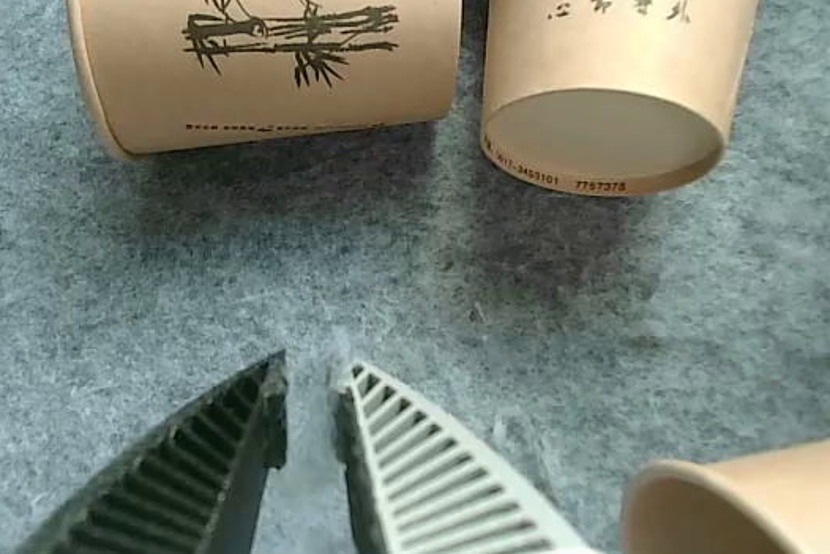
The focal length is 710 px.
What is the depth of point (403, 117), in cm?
18.3
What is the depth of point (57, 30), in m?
0.242
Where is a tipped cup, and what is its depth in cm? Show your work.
Position in the image: (269, 18)
Opposite edges: (70, 19), (461, 19)
Size in pixels = 461 - 70 = 391 px
True size ≈ 8.7 cm
Distance from the camera = focal length × true size / size in pixels = 710 × 8.7 / 391 = 15.8 cm
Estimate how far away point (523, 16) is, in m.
0.158
